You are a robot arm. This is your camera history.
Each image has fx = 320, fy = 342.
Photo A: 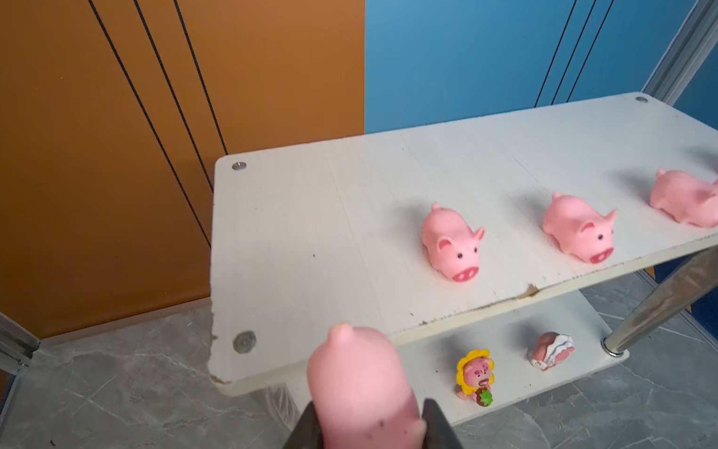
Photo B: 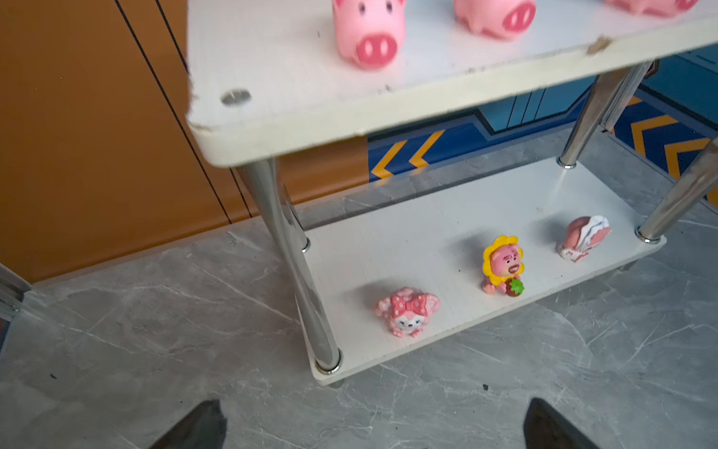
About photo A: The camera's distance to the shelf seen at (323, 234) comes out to 23 centimeters.
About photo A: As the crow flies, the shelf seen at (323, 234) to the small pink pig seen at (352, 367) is 15 centimeters.
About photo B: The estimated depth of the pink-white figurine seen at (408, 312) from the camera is 31 centimeters.
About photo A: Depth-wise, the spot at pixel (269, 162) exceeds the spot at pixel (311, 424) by 21 centimeters.
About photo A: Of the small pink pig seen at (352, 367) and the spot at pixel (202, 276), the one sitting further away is the spot at pixel (202, 276).
